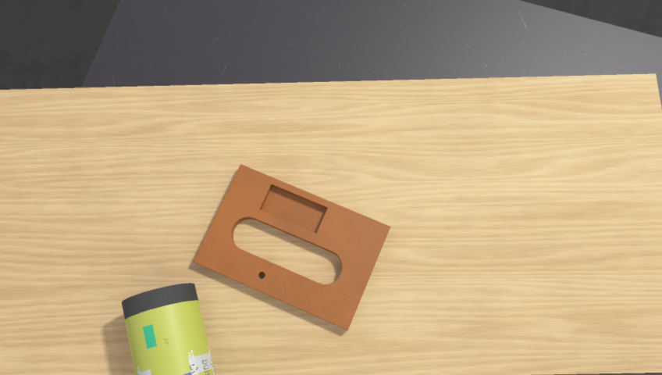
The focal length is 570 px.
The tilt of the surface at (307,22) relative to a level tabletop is 0°.
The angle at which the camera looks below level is 76°.
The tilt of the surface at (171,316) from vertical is 63°.
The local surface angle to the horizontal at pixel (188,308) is 58°.
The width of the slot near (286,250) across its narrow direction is 3.0 cm.
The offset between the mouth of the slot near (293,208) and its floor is 0.8 cm.
